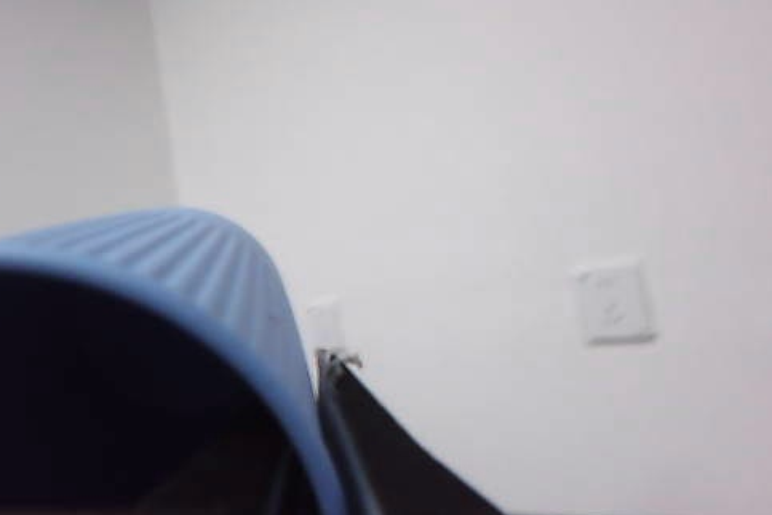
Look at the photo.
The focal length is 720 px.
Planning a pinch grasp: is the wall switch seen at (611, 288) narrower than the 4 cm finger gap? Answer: no
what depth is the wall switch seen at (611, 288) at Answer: about 88.7 cm
